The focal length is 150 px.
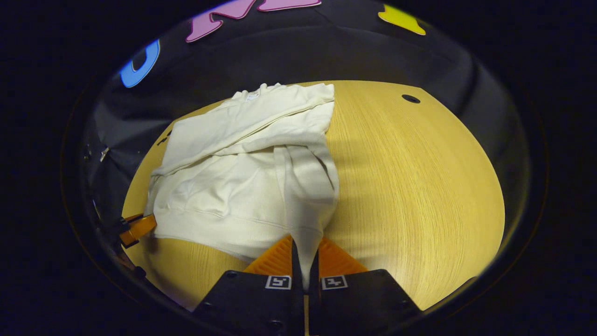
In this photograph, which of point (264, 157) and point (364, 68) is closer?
point (264, 157)

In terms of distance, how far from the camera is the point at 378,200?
0.514 feet

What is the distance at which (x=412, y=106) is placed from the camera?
0.257 meters

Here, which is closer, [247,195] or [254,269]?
[254,269]

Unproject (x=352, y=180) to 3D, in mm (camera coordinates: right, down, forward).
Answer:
(67, 13, 180)

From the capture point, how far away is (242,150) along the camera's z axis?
21.7 cm

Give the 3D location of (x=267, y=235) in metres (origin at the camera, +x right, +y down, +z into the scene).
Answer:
(-0.033, 0.075, 0.141)

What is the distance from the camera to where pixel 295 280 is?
0.070 meters

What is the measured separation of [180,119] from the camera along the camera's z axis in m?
0.497

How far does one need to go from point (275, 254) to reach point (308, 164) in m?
0.120

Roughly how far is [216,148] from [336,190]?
0.205m

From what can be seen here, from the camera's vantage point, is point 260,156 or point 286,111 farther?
point 286,111

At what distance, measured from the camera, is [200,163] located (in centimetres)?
22.3

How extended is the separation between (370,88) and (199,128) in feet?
1.565

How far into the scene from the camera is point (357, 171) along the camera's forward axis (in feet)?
0.615

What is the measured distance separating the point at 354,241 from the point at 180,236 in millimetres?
222

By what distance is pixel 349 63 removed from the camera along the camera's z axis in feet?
1.021

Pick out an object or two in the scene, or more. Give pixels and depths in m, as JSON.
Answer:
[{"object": "sweatshirt", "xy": [242, 172], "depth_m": 0.192}]
